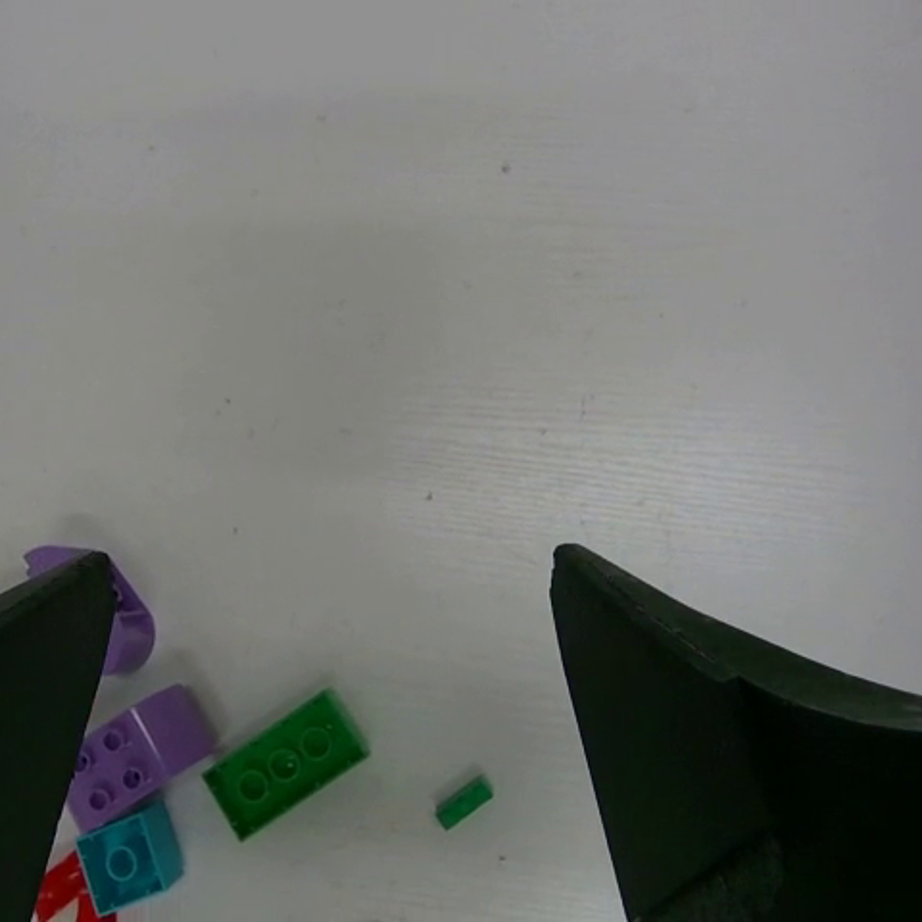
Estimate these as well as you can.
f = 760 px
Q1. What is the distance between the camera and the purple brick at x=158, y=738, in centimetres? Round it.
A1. 29 cm

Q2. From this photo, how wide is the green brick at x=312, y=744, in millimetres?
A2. 31 mm

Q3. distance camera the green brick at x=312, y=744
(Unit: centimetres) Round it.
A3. 31 cm

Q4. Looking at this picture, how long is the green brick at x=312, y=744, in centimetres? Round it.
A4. 7 cm

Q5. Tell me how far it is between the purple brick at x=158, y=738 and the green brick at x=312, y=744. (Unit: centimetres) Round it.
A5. 6 cm

